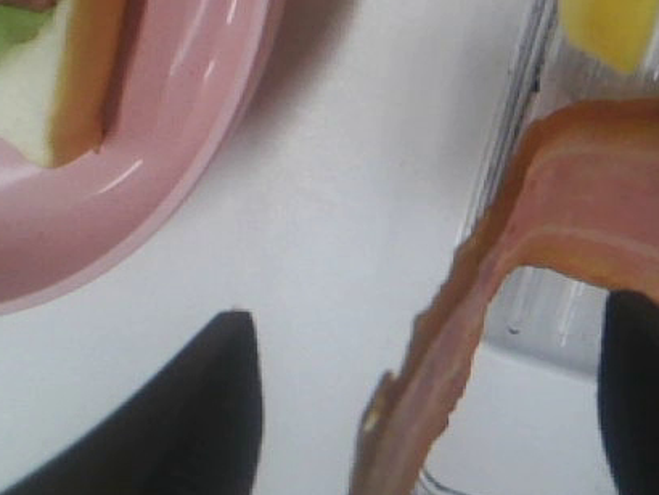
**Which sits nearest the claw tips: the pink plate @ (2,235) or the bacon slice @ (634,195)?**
the bacon slice

